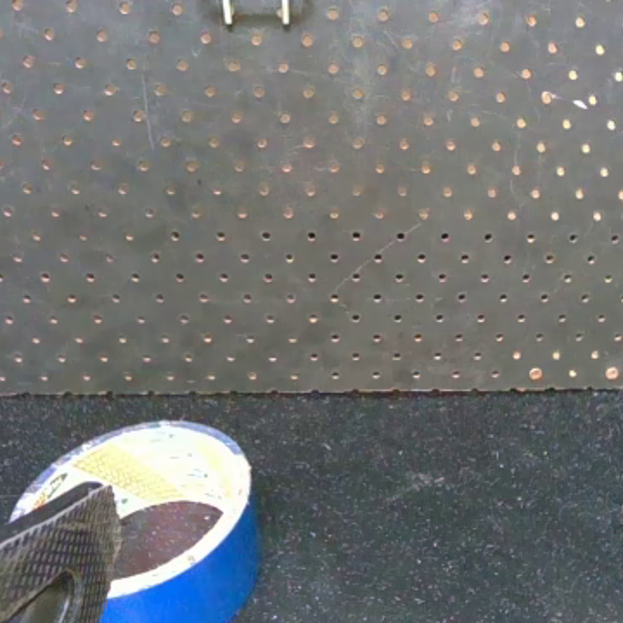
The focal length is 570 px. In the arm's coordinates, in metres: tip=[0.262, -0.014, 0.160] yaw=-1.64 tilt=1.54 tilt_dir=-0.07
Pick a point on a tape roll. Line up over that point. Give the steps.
Tape roll: at (170, 464)
Going straight down, the gripper lands: below the picture
Error right in the picture ≈ -0.099 m
Error up in the picture ≈ 0.127 m
Picture right, in the arm's axes = (cos(yaw), sin(yaw)) = (cos(-1.64), sin(-1.64)) = (-0.069, -0.998)
Picture up, in the arm's axes = (-sin(yaw), cos(yaw)) = (0.998, -0.069)
Move = error right * picture right + error up * picture up = -0.099 * (-0.069, -0.998) + 0.127 * (0.998, -0.069) = (0.134, 0.090) m
Target = tip + move = (0.262, -0.014) + (0.134, 0.090) = (0.396, 0.076) m
Distance to move = sqrt(0.134^2 + 0.090^2) = 0.161 m
Lined up before moving (within 0.02 m)? 0.161 >= 0.02, so no
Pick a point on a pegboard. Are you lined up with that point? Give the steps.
Pegboard: at (397, 196)
Going straight down, the gripper lands: below the picture
Error right in the picture ≈ 0.007 m
Error up in the picture ≈ 0.238 m
Picture right, in the arm's axes = (cos(yaw), sin(yaw)) = (cos(-1.64), sin(-1.64)) = (-0.069, -0.998)
Picture up, in the arm's axes = (-sin(yaw), cos(yaw)) = (0.998, -0.069)
Move = error right * picture right + error up * picture up = 0.007 * (-0.069, -0.998) + 0.238 * (0.998, -0.069) = (0.237, -0.023) m
Target = tip + move = (0.262, -0.014) + (0.237, -0.023) = (0.499, -0.037) m
Distance to move = sqrt(0.237^2 + (-0.023)^2) = 0.238 m
Lined up (within 0.02 m)? 0.238 >= 0.02, so no
